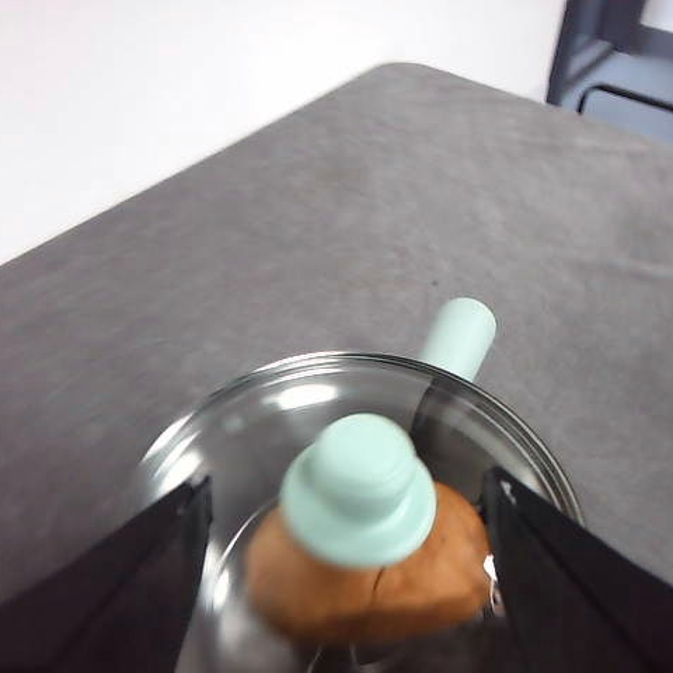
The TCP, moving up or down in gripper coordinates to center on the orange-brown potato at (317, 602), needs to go 8.4 centimeters down.
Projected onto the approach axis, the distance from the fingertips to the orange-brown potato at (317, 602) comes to 6.1 centimeters.
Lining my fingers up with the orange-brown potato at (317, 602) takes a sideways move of 1.1 centimeters to the left.
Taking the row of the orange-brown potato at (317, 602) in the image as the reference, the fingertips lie above it.
